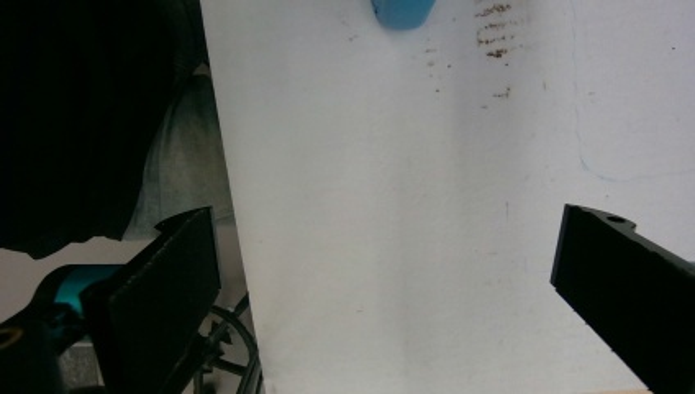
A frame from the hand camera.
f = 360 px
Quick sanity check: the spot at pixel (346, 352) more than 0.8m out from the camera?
no
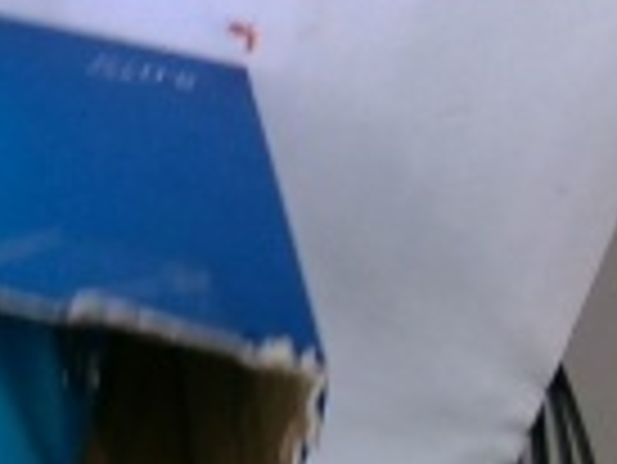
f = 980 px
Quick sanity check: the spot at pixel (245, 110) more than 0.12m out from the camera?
yes
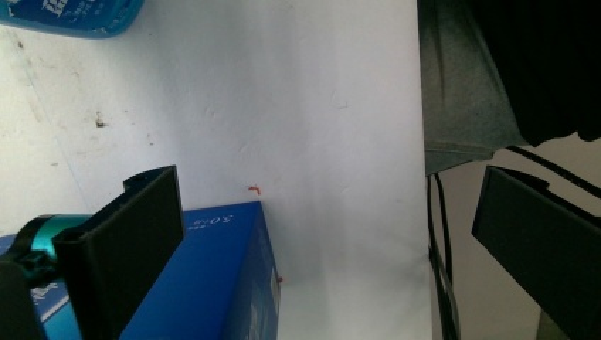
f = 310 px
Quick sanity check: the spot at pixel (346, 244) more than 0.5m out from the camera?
no
